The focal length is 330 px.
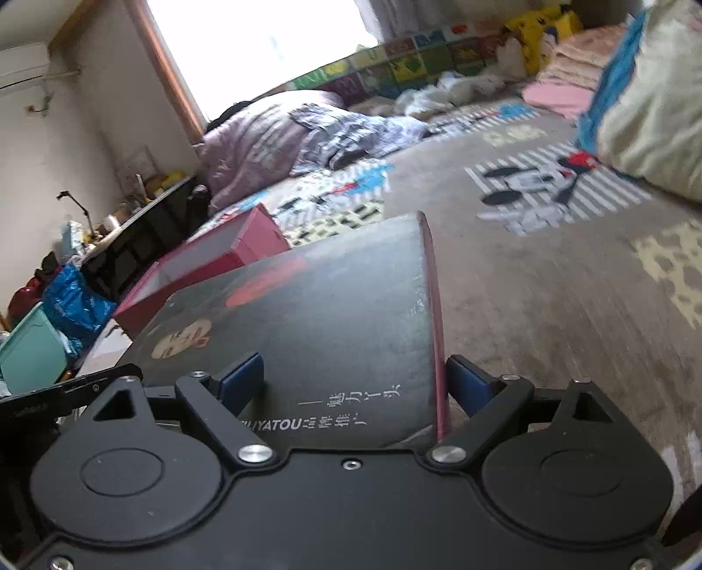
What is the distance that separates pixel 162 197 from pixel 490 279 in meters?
1.947

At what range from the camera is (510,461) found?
0.164 ft

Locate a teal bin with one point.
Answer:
(31, 347)

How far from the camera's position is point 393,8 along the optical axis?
1.210m

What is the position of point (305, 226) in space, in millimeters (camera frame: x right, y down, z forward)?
(-101, -120, 681)

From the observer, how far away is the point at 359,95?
1569 mm

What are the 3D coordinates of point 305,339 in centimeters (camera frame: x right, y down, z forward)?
(-2.1, 2.5, 14.4)

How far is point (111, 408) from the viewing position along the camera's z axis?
65mm

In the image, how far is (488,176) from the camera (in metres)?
0.527

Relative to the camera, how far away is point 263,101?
4.560ft

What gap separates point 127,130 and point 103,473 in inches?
101.25

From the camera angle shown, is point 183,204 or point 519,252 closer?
point 519,252

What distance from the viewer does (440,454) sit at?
0.184ft

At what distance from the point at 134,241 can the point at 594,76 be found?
8.630 feet

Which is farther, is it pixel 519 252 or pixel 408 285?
pixel 519 252

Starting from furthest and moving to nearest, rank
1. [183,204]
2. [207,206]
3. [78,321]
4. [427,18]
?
[183,204] → [207,206] → [427,18] → [78,321]

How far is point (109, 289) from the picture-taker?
1.392 m

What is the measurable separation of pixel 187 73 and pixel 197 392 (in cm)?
228.6
